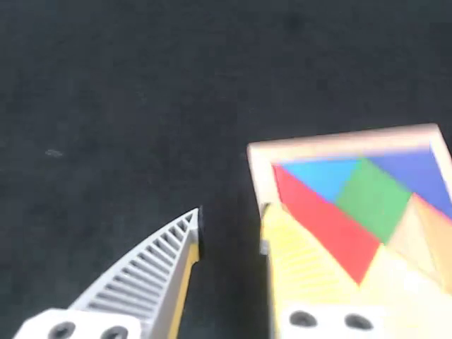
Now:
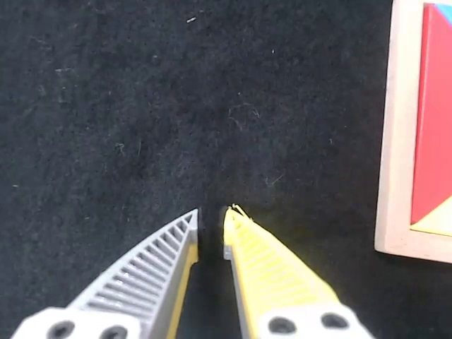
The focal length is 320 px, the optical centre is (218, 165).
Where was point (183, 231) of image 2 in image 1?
on the gripper
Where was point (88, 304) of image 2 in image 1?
on the gripper
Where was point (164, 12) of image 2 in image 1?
[27, 147]
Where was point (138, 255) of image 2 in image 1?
on the gripper
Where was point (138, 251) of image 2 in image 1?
on the gripper
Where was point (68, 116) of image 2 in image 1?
out of view
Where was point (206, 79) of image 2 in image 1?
[71, 198]
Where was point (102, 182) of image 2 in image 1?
out of view
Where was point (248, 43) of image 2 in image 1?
[106, 161]
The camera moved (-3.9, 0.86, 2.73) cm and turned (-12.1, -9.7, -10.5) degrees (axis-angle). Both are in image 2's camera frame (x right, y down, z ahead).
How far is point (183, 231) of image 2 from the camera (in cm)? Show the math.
Match in image 1: it moves with the camera, so can't triangulate
Depth by eye ≈ 11.5 cm
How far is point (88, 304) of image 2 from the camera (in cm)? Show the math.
Match in image 1: it moves with the camera, so can't triangulate
Depth by eye ≈ 8.0 cm
